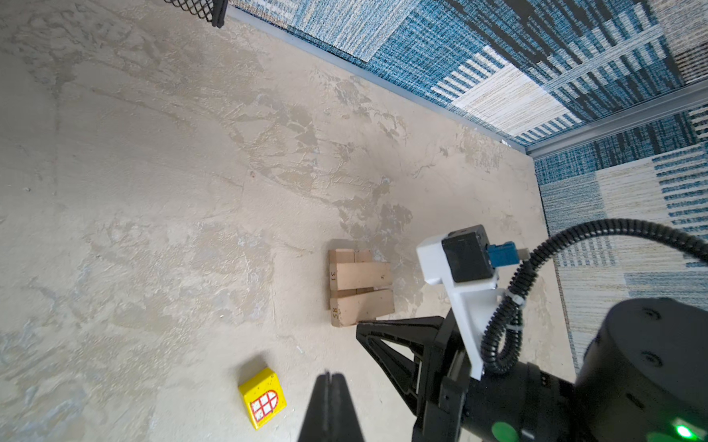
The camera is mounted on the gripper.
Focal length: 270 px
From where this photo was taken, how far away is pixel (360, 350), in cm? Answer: Roughly 30.6 cm.
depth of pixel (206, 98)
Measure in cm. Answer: Depth: 24.7 cm.
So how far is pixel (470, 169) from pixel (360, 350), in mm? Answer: Straight line: 377 mm.
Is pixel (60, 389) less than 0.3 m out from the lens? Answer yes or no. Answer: yes
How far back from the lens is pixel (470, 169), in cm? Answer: Pixel (470, 169) sits about 52.2 cm away.
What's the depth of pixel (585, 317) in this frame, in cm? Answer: 66.4 cm, roughly.
